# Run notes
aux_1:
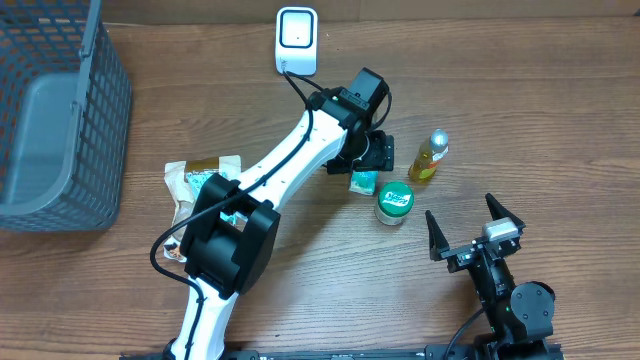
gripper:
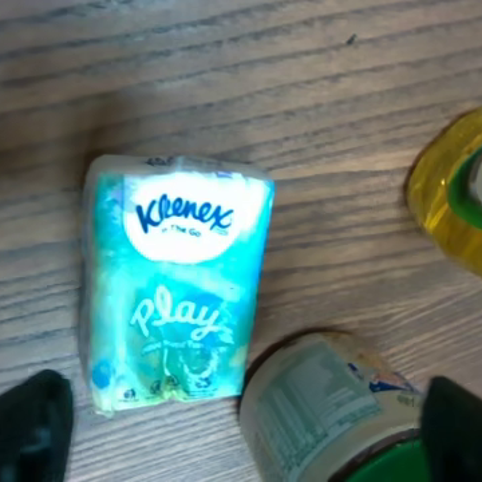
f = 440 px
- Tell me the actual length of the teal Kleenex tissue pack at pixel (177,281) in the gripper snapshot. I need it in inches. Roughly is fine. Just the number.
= 3
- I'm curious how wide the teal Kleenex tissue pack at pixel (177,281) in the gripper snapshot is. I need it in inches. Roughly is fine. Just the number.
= 2
